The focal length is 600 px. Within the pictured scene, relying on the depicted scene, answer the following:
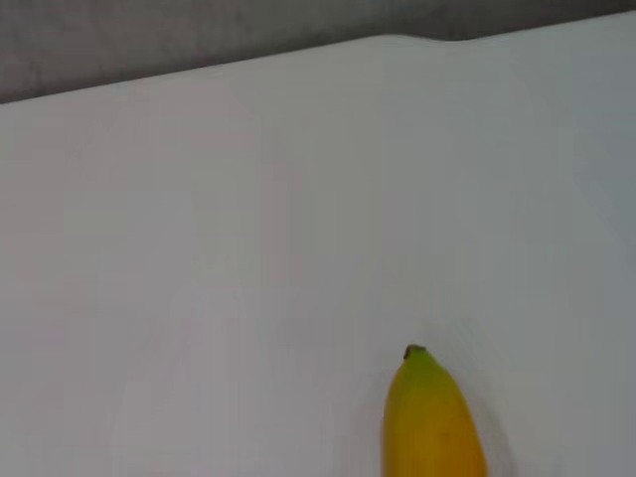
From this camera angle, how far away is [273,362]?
0.971ft

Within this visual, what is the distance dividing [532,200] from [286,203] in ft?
0.434

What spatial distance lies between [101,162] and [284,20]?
147 mm

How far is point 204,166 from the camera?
1.187 feet

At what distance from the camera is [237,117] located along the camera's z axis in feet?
1.238

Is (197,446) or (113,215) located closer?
(197,446)

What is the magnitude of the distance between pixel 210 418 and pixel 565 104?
26.4 centimetres

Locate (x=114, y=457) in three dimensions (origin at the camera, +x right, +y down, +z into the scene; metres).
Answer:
(-0.091, 0.100, 0.282)

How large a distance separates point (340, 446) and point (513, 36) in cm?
27.3

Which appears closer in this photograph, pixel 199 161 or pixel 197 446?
pixel 197 446

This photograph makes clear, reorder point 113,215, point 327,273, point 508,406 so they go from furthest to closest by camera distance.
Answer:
point 113,215
point 327,273
point 508,406

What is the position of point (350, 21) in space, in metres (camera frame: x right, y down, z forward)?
(0.025, -0.144, 0.397)

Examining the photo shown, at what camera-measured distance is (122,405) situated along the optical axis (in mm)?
294

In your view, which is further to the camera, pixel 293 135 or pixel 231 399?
pixel 293 135

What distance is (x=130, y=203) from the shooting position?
0.355 meters

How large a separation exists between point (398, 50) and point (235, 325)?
207 mm

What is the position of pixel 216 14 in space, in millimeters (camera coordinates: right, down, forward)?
(-61, -145, 389)

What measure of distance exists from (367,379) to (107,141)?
221 mm

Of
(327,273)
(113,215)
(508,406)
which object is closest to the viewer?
(508,406)

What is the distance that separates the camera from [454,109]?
1.185ft

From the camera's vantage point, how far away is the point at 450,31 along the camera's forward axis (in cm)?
40.7

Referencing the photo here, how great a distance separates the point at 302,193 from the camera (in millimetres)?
343

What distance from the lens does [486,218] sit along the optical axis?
0.321 metres
